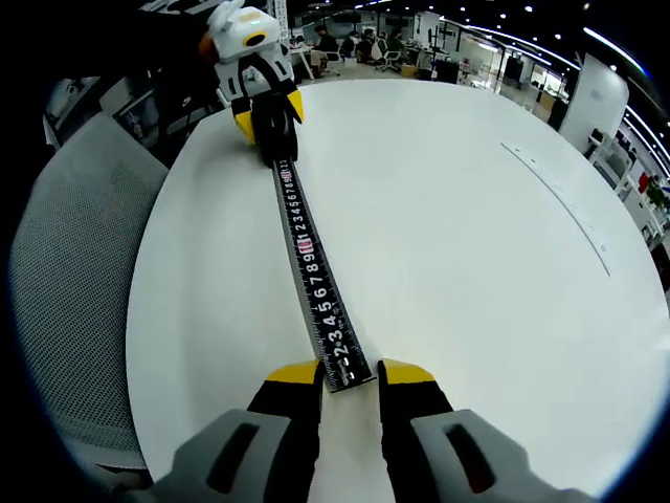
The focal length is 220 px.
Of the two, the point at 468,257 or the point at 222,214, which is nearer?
the point at 468,257

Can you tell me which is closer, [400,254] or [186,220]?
[400,254]

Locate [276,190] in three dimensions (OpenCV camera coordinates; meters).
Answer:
(-0.068, -0.069, 0.215)

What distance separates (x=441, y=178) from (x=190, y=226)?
0.285m

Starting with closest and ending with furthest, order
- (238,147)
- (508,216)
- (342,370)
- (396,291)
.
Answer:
1. (342,370)
2. (396,291)
3. (508,216)
4. (238,147)

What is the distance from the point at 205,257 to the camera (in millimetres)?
177

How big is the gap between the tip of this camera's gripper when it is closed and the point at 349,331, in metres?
0.017

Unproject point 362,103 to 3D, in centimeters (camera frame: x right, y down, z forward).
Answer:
(3.9, -30.7, 36.5)

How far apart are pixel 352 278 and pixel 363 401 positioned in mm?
87

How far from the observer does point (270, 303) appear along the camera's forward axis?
0.152 m

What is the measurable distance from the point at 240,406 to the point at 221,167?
0.289m

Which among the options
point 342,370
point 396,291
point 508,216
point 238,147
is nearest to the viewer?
point 342,370

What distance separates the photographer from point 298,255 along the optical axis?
0.536ft

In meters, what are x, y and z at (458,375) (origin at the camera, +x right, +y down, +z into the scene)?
(0.077, 0.079, 0.118)

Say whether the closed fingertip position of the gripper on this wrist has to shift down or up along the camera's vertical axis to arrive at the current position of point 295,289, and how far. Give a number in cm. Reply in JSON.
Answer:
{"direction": "up", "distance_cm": 3.8}

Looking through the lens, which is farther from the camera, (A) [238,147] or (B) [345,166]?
(A) [238,147]

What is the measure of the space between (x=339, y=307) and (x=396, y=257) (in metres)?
0.063

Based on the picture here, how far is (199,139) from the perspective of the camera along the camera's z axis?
0.341 metres

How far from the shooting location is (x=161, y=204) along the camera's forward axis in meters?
0.232

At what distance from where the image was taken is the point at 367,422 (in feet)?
0.347

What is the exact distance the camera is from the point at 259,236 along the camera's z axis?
0.611 feet

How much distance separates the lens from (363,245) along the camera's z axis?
177 mm

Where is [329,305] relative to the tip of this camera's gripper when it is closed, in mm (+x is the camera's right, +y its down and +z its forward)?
(-13, -31, 13)

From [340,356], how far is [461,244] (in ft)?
0.448

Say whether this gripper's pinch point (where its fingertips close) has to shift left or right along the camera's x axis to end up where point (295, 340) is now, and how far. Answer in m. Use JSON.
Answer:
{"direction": "left", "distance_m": 0.035}

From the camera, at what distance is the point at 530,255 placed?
16.6 cm

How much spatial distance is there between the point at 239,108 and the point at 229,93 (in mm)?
26
